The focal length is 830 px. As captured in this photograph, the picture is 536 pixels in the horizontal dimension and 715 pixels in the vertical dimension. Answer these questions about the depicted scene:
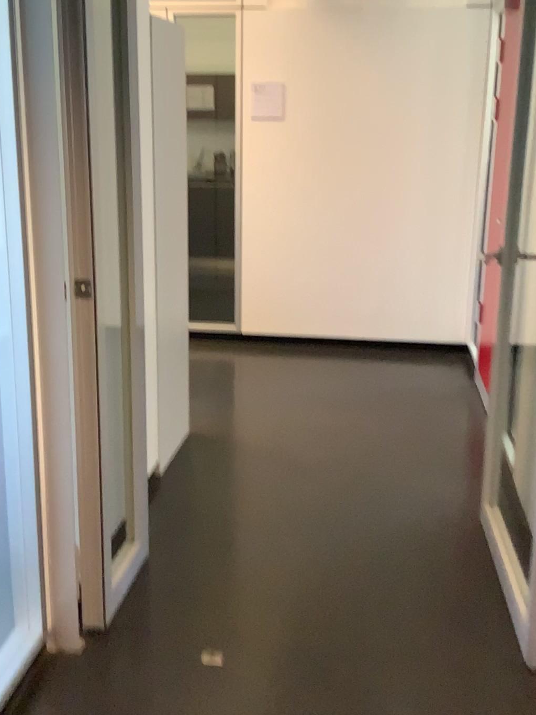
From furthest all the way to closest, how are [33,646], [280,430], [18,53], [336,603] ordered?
[280,430], [336,603], [33,646], [18,53]

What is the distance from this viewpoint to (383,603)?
2.72 metres

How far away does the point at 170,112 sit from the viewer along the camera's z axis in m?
3.40

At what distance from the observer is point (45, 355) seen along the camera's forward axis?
2.29 meters

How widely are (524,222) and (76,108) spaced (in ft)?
5.28

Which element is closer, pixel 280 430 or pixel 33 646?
pixel 33 646

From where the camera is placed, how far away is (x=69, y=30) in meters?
2.12

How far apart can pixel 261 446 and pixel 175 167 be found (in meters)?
1.33

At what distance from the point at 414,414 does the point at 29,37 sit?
288 centimetres

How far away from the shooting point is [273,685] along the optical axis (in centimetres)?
234

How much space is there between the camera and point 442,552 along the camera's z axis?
3.02m

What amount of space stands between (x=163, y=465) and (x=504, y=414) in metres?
1.48

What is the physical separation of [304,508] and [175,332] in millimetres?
972

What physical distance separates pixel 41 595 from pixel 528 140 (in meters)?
2.15

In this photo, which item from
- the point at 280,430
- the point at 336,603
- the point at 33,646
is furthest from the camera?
the point at 280,430

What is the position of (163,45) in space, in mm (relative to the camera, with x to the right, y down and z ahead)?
(-419, -1245, 3251)

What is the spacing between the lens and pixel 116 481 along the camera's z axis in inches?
102

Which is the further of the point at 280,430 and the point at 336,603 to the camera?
the point at 280,430

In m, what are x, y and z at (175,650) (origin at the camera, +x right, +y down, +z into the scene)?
(-0.27, 0.85, 2.48)

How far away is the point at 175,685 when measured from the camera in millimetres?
2336

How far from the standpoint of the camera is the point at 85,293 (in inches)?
91.1

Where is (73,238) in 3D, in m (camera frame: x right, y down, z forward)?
(-0.53, -0.32, 2.24)

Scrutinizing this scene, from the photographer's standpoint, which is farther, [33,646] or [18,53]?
[33,646]
